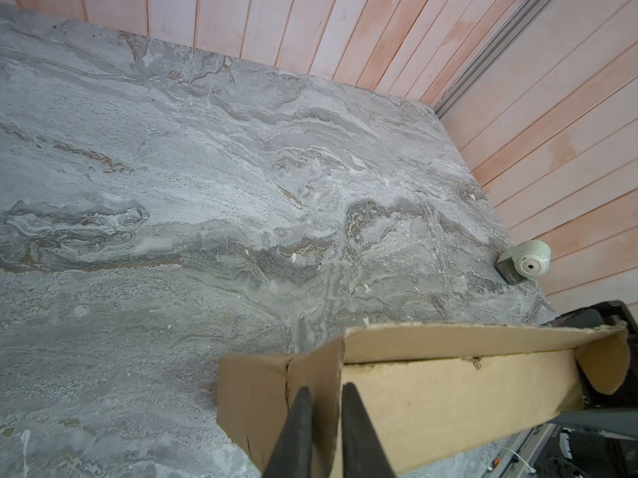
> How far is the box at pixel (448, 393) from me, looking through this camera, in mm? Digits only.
143
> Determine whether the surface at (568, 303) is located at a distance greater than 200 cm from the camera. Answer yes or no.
No.
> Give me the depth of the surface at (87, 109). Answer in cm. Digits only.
32.7
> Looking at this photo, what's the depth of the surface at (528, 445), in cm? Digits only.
40.2
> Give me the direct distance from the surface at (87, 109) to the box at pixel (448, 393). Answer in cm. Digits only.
44.7
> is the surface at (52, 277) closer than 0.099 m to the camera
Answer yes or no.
No.
